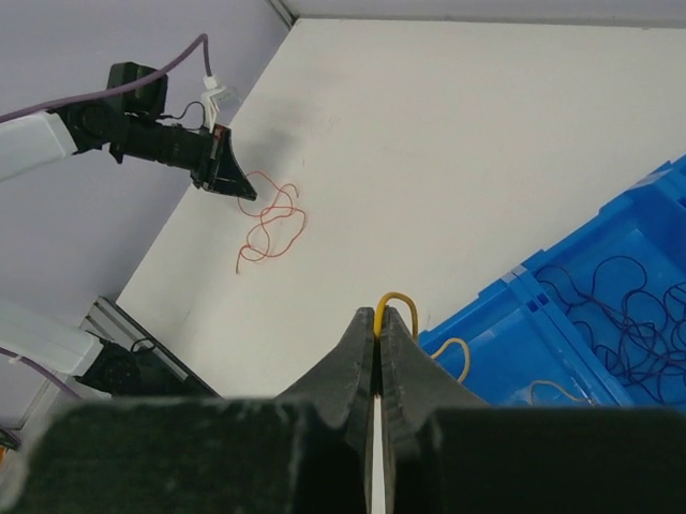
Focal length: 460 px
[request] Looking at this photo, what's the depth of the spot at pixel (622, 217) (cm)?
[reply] 45.6 centimeters
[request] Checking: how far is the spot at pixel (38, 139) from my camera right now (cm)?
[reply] 55.0 centimeters
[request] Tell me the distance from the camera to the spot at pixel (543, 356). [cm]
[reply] 47.6 centimeters
